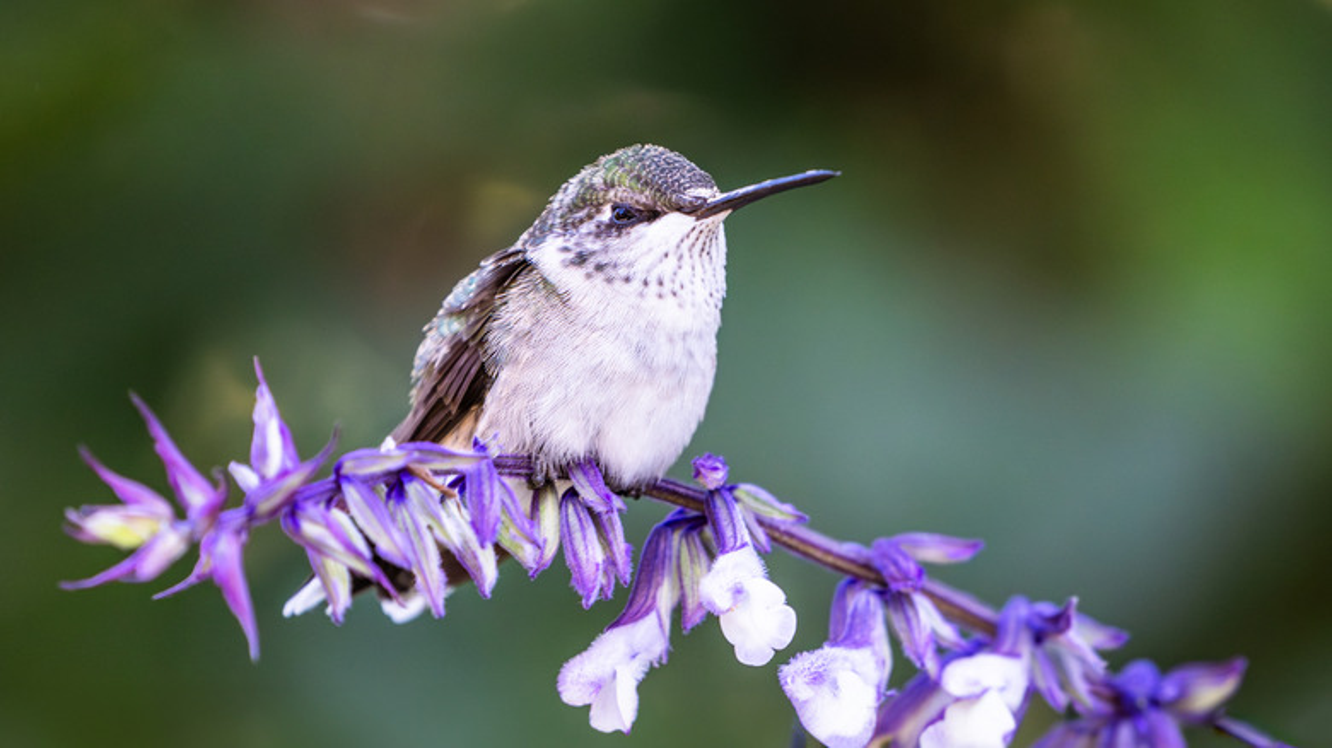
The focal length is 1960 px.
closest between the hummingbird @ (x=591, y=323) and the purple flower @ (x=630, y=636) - the purple flower
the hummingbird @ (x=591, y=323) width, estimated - 3cm
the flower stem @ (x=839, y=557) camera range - 22cm
